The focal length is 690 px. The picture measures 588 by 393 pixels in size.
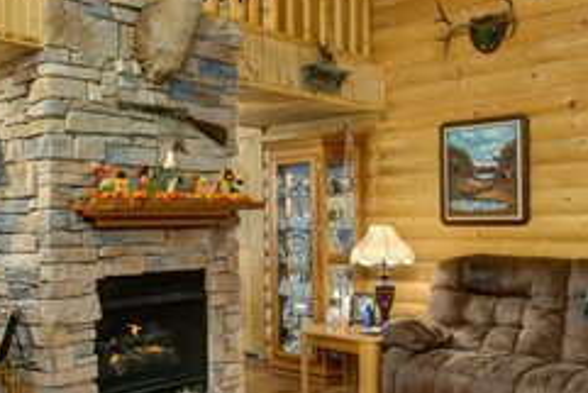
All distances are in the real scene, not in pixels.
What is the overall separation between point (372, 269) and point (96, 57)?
302cm

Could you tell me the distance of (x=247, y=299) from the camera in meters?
6.20

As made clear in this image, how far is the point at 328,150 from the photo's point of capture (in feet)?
18.4

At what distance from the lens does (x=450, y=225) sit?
5268 millimetres

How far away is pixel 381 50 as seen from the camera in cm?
561

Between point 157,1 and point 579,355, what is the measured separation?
3085 millimetres

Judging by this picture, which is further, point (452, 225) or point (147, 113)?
point (452, 225)

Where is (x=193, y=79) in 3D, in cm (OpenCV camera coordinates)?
(-57, -65, 379)

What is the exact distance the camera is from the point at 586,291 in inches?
174

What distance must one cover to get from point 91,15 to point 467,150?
294 centimetres

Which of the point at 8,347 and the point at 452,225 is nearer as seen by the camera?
the point at 8,347

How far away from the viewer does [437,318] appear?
4.87 meters

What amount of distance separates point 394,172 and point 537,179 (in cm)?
103

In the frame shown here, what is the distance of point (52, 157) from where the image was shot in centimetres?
305

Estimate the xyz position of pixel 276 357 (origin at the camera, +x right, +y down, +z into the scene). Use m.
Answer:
(-0.17, 1.34, 5.81)

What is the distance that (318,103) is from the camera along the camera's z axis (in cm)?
517

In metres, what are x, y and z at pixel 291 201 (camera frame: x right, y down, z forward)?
(-0.05, 0.04, 5.87)

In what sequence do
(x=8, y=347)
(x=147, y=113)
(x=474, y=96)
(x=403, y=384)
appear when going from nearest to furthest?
(x=8, y=347) < (x=147, y=113) < (x=403, y=384) < (x=474, y=96)

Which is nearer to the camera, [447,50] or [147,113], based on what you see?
[147,113]

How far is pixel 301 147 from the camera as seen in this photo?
5.71 m

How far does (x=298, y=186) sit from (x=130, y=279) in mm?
2603

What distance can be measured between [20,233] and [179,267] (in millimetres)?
898

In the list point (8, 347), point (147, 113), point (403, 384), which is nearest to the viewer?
point (8, 347)
